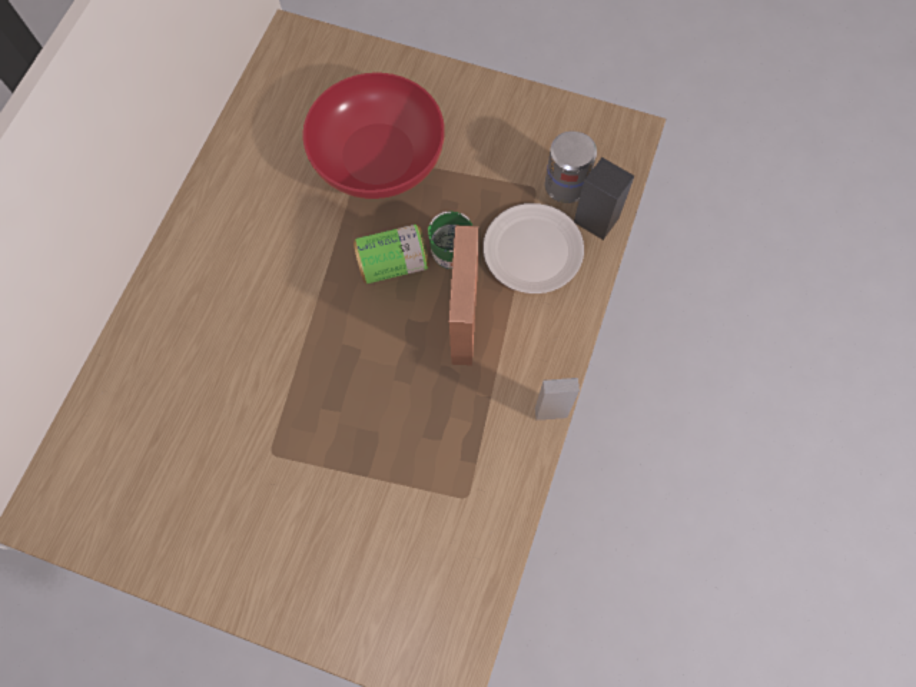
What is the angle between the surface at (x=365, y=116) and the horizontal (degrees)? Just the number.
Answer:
30
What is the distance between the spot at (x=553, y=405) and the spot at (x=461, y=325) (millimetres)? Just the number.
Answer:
184
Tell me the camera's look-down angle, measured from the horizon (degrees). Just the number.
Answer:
70
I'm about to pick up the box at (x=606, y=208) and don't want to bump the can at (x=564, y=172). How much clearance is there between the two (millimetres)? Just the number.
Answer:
12
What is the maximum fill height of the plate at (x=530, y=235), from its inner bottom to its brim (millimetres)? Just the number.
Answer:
9
